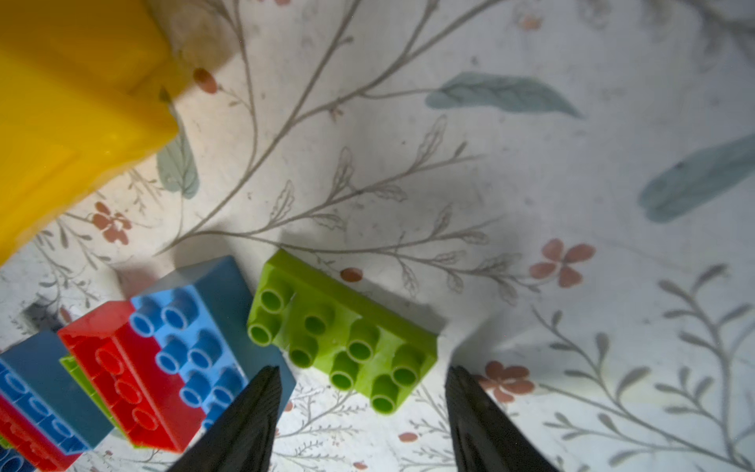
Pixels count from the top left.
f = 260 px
### How wide should I open the fingers to get around the lime brick seen at x=342, y=330, in cm? Answer "can't see it" if you can't see it.
3.3

